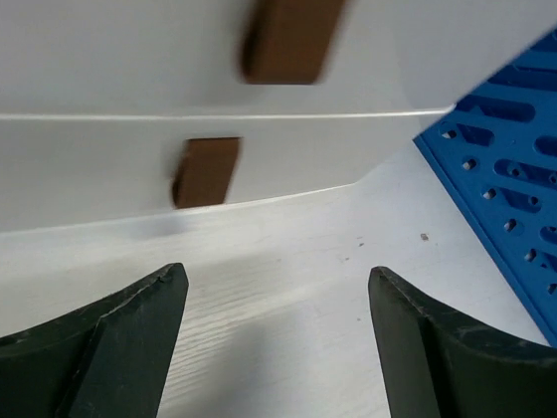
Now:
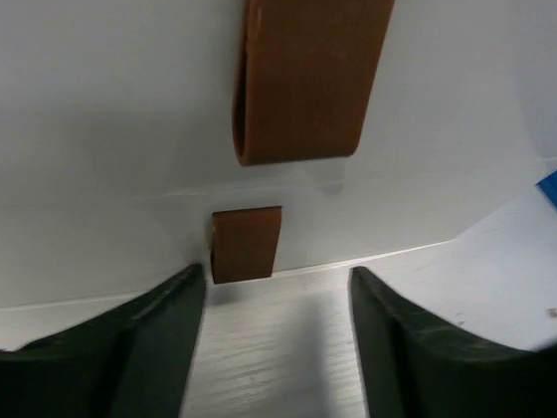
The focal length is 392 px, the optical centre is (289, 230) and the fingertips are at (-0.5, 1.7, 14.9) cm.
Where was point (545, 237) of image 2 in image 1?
[419, 181]
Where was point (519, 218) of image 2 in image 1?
[400, 167]
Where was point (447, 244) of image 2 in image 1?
[350, 186]
